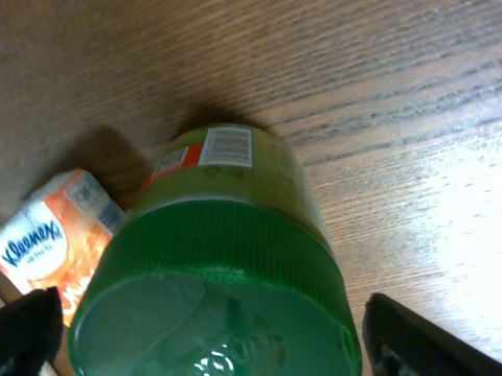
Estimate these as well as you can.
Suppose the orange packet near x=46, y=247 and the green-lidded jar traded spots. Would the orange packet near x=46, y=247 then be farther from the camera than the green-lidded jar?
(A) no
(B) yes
A

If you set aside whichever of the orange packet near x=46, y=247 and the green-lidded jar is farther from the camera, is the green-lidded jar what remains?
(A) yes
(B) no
A

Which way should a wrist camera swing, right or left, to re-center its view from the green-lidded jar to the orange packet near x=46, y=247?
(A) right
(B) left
B

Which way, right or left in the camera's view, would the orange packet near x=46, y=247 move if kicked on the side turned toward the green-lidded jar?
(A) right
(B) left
B

